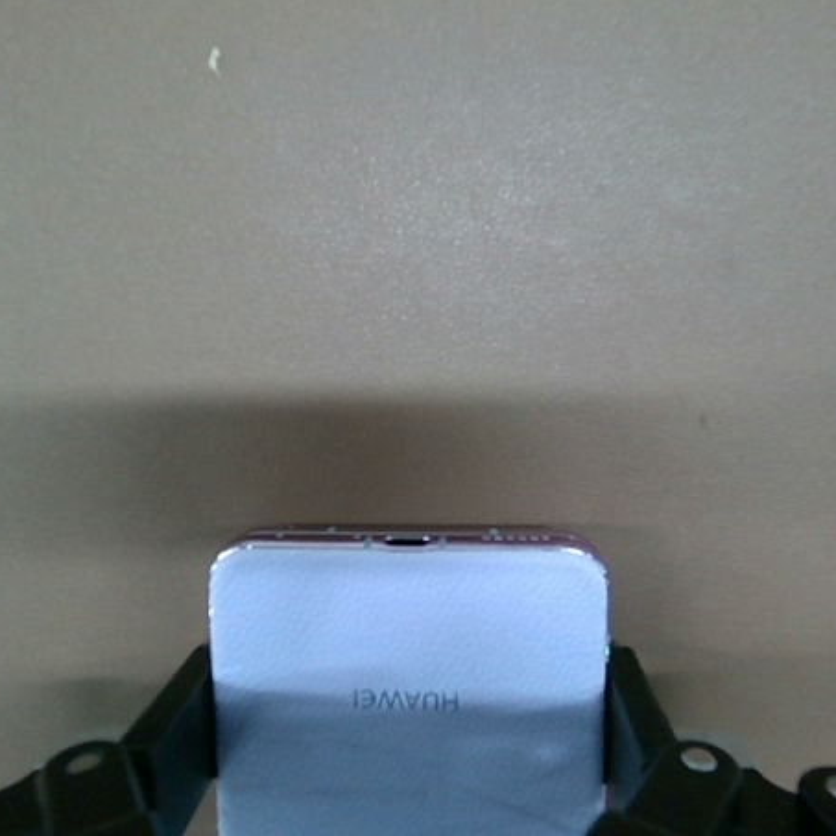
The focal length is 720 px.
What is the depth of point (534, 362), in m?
0.14
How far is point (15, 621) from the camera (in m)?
0.14
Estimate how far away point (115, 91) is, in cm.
13.4
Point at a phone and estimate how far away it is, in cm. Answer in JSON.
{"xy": [408, 674], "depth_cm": 13.0}
